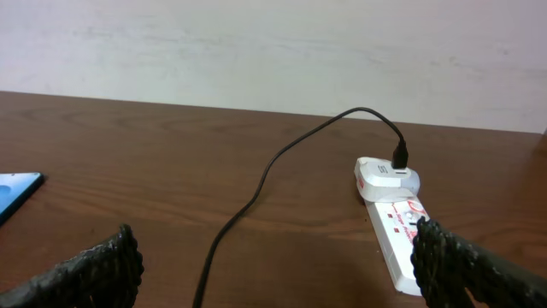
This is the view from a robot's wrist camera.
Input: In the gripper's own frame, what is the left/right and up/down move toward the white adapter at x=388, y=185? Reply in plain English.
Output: It's 13.5cm to the right and 9.6cm down.
